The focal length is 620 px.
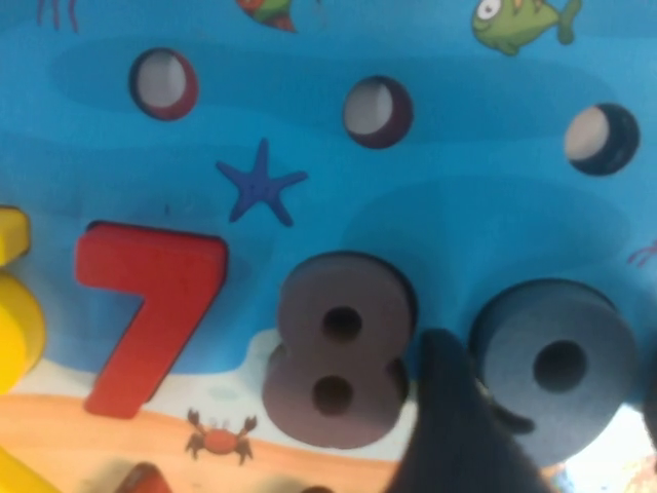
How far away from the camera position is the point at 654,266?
11.5 centimetres

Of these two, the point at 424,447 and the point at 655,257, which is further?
the point at 655,257

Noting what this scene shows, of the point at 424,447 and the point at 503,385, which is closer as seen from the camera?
the point at 424,447

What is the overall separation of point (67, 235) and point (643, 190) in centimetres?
10.7

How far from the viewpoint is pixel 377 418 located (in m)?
0.12

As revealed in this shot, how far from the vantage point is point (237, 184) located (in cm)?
11.5

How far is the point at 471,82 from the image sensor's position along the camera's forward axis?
10.7cm

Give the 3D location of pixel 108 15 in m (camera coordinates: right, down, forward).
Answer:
(-0.037, -0.041, 0.108)

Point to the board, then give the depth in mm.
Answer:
[462, 175], 112 mm

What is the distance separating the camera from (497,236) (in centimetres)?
11.5

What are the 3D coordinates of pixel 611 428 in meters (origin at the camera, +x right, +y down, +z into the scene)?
(0.060, 0.036, 0.128)

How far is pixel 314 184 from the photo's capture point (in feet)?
0.38

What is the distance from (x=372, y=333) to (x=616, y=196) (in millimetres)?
50

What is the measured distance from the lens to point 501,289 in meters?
0.12

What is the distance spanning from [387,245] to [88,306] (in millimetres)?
61

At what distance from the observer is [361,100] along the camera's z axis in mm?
111

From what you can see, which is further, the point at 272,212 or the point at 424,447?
the point at 272,212
